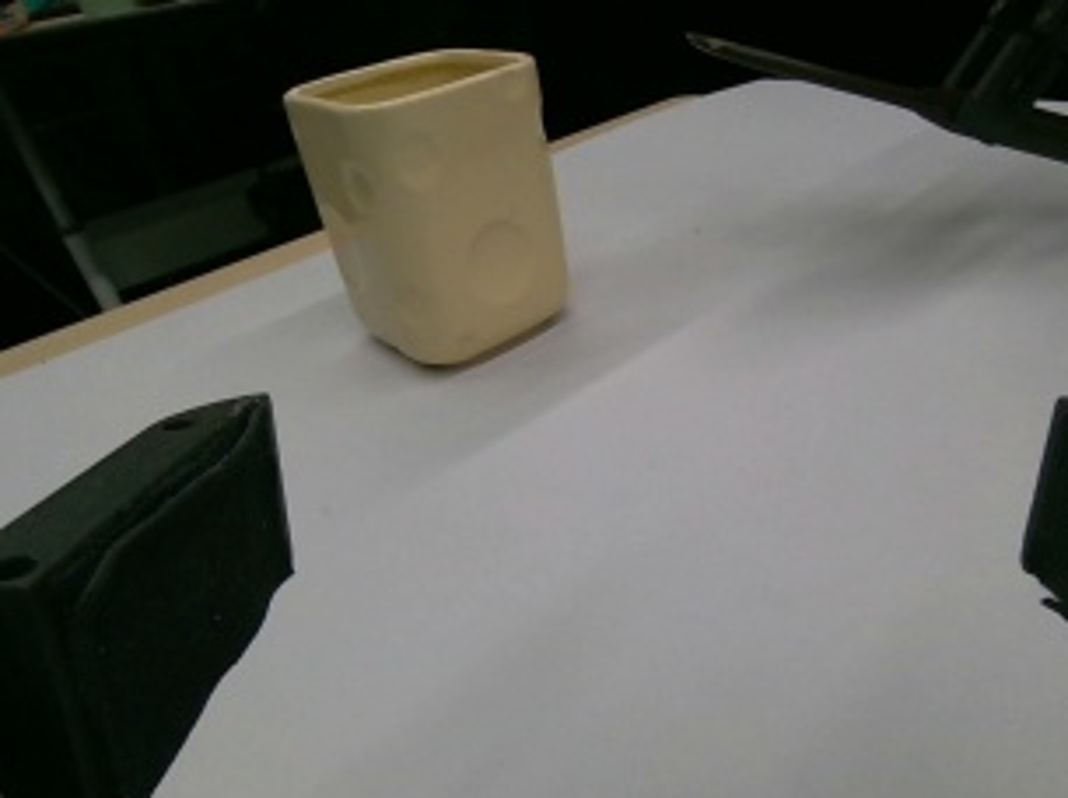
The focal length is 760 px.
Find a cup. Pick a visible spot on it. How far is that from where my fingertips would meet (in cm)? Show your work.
Where the fingertips would meet: pixel (670, 434), depth ≈ 11.2 cm
Cup: pixel (418, 134), depth ≈ 26.8 cm
Ahead = object depth - fingertip depth = 26.8 - 11.2 = 15.6 cm
Right of the fingertips ≈ -7.5 cm
Down from the fingertips ≈ -10.3 cm
Total distance = √(ahead² + right² + down²) = √(15.6² + (-7.5)² + (-10.3)²) = 20.1 cm
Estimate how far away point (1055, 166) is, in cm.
45.3
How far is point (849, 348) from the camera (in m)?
0.308
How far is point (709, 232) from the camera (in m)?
0.421
